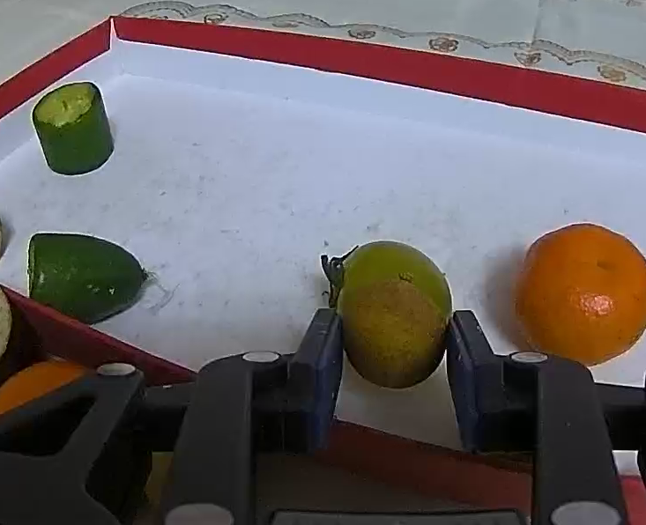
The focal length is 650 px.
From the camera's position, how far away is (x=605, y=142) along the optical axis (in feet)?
0.869

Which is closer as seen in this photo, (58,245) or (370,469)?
(370,469)

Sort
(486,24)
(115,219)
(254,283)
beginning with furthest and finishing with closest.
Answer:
(486,24) → (115,219) → (254,283)

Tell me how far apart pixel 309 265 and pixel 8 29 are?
339 millimetres

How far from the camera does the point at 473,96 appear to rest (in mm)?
280

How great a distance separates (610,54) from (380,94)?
17.1 cm

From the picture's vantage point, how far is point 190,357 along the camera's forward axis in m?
0.199

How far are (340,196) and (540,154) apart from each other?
9.1 cm

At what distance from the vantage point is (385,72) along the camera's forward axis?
0.291 metres

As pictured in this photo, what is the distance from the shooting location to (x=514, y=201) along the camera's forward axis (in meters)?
0.252

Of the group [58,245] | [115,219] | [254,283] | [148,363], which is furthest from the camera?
[115,219]

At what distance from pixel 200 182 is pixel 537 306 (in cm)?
14.7

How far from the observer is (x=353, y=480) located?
164mm

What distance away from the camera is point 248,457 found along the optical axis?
0.073 metres

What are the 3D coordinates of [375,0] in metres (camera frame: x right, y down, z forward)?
(0.035, -0.183, 0.437)

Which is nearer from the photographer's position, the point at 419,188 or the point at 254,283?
the point at 254,283

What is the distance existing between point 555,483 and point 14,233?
9.22 inches

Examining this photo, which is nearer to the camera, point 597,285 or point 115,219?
point 597,285

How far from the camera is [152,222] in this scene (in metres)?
0.247

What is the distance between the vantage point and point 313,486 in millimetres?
164

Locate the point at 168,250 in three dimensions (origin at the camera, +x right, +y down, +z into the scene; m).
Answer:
(-0.056, -0.003, 0.236)

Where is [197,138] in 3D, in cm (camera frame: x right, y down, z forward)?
(-5.7, -5.5, 29.0)

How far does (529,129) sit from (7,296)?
21.9 centimetres
